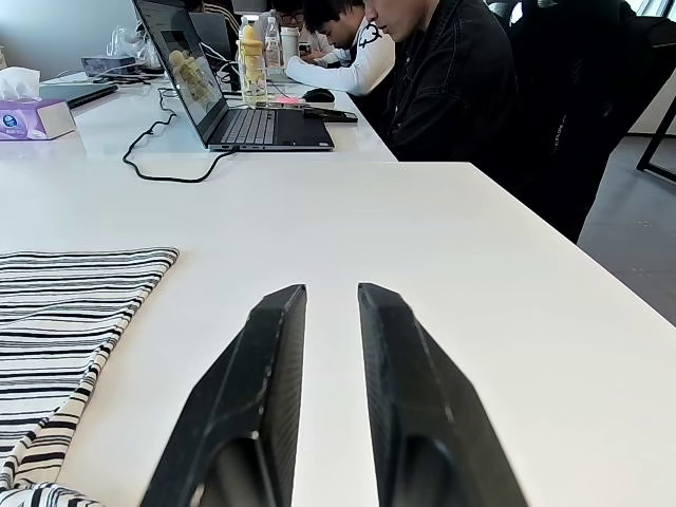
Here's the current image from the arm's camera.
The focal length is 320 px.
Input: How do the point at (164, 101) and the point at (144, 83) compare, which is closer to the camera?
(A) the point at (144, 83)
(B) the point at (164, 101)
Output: B
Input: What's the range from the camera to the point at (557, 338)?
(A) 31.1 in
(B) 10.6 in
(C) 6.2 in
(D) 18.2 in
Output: B
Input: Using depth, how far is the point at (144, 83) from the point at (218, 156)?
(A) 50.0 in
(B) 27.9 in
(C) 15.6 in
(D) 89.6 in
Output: B
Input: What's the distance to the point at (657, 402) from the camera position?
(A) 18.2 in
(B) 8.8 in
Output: B
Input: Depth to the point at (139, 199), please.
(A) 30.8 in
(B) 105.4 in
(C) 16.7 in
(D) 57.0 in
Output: C
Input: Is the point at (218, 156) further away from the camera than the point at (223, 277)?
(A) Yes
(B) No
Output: A
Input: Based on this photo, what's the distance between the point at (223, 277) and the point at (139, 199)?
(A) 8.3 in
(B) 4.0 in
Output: A
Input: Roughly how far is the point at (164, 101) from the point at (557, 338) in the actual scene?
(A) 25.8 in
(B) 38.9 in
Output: B
